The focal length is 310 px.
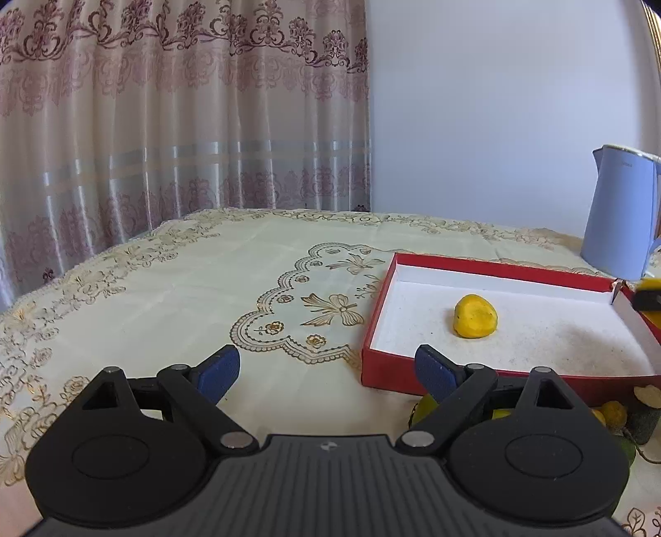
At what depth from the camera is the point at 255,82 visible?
86.3cm

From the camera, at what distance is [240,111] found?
90.6 cm

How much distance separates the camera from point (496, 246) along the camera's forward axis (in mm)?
482

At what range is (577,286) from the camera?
11.51 inches

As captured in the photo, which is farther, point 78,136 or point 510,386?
point 78,136

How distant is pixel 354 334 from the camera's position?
0.266m

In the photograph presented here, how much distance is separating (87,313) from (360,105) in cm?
132.2

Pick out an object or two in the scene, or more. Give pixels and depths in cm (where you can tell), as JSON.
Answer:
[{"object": "light blue electric kettle", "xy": [621, 215]}, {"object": "patterned curtain", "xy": [165, 103], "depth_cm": 71.3}, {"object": "embroidered cream tablecloth", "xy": [207, 281], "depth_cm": 36.8}]

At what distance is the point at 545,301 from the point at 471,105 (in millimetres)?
1041

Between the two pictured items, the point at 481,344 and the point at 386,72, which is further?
the point at 386,72

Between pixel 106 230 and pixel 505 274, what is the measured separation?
0.868 meters

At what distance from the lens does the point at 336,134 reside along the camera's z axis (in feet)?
3.993

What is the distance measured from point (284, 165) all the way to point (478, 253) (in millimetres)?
782

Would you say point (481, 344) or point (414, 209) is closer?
point (481, 344)

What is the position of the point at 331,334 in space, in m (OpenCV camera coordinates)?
(0.002, 0.053, 0.268)

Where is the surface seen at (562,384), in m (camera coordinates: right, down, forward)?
(0.076, 0.035, 0.074)

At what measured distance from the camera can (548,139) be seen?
866 millimetres

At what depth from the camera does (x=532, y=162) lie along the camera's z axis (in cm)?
94.4
